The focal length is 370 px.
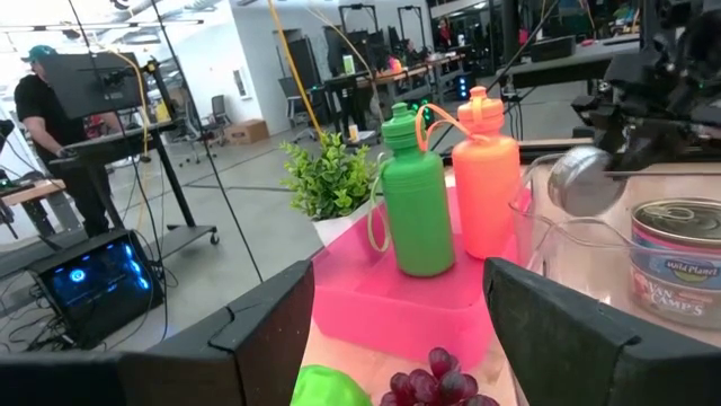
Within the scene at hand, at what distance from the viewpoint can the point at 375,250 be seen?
473 mm

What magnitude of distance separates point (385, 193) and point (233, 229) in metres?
2.75

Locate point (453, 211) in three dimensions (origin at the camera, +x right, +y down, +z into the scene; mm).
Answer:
(120, 6, 490)

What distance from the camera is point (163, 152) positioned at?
2.56m

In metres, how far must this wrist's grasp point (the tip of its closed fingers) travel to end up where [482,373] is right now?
0.23

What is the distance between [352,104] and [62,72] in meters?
2.72

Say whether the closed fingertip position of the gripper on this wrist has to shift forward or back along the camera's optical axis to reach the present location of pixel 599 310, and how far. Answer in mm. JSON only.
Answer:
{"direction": "back", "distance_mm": 40}

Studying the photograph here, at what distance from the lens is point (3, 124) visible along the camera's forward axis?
205.2 cm

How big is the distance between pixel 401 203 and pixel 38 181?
2571mm

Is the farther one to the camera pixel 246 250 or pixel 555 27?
pixel 246 250

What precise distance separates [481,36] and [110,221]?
457.7 centimetres

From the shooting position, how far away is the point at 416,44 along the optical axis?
4.91 meters

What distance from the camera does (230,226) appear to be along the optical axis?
301.9 cm

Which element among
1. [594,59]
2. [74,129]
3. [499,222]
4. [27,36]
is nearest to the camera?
[499,222]

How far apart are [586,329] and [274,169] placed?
443.3cm

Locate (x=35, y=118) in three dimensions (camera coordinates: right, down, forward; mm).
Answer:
(-2223, -595, 2445)

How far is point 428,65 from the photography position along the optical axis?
4.27 meters

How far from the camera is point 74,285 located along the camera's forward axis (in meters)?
1.88

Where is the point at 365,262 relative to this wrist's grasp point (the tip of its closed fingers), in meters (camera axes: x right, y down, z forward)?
(-0.008, 0.050, 0.346)

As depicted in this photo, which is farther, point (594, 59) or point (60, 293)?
point (60, 293)

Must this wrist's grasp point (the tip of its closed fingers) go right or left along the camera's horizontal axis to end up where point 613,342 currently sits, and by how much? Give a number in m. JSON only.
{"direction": "right", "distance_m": 0.030}

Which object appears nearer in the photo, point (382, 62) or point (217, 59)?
point (382, 62)

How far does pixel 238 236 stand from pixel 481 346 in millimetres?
2722

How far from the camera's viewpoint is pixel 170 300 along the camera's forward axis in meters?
2.15

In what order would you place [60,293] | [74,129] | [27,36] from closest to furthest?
[60,293] → [74,129] → [27,36]

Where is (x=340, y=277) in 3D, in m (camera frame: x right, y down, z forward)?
(-0.026, 0.081, 0.415)

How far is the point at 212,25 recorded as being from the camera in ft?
17.52
